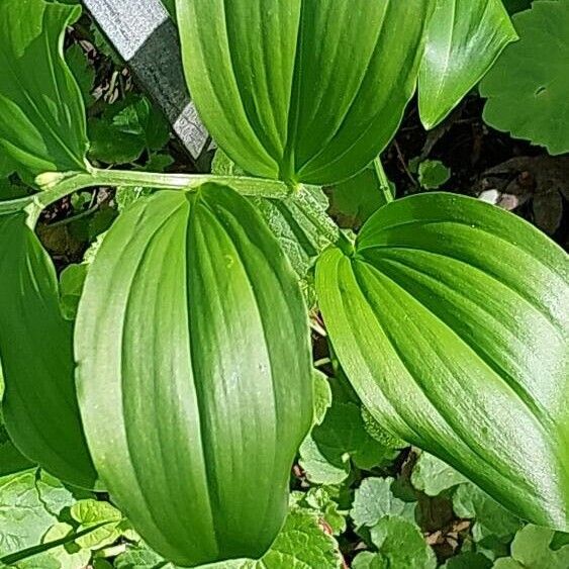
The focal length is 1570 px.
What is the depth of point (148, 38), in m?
0.62
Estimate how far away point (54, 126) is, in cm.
51.1
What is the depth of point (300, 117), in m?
0.49
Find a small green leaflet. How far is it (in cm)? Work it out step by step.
Pixel: (196, 372)
Edges: (184, 193), (208, 560)
Size in the image = √((208 − 184)² + (560 − 193)²) = 368 px
True size ≈ 10.5 cm
Distance = focal length × true size ÷ size in the image = 1570 × 10.5 ÷ 368 = 44.8 cm
